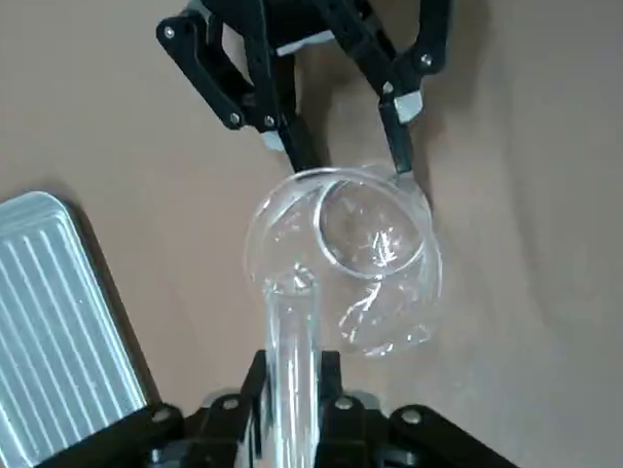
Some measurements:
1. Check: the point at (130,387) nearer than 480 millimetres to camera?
yep
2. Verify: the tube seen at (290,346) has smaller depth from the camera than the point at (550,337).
yep
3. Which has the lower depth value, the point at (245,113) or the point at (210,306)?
the point at (245,113)
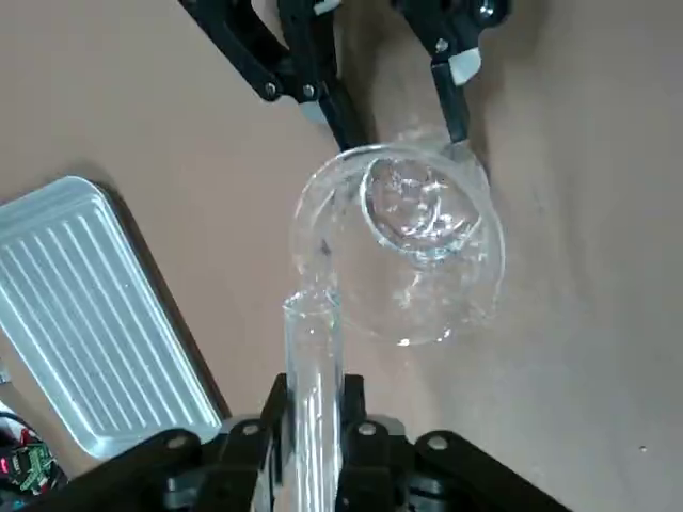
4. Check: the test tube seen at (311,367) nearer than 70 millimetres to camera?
nope
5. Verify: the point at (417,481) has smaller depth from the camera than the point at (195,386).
yep
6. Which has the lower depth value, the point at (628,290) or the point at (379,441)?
the point at (379,441)
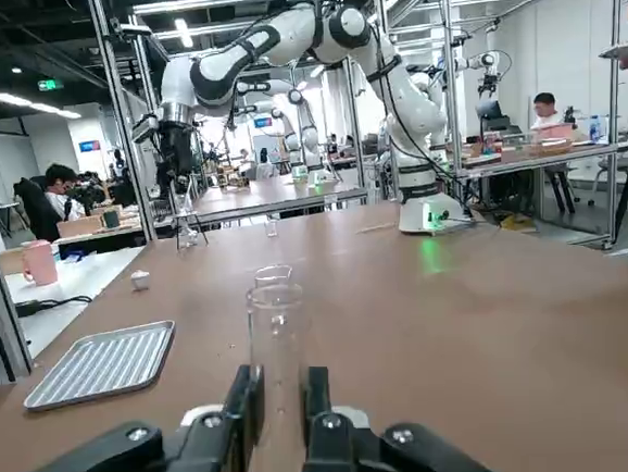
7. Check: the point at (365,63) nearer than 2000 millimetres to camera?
yep
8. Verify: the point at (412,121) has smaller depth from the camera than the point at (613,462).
nope
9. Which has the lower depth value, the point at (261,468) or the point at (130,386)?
the point at (261,468)
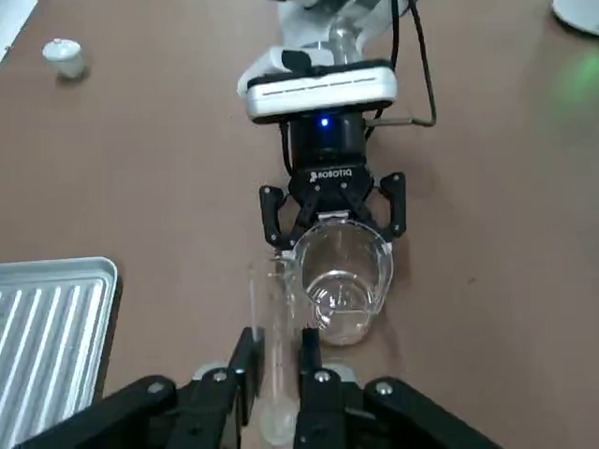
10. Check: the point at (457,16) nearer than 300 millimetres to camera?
nope
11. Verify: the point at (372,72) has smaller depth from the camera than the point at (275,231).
yep
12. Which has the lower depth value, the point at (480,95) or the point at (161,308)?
the point at (161,308)
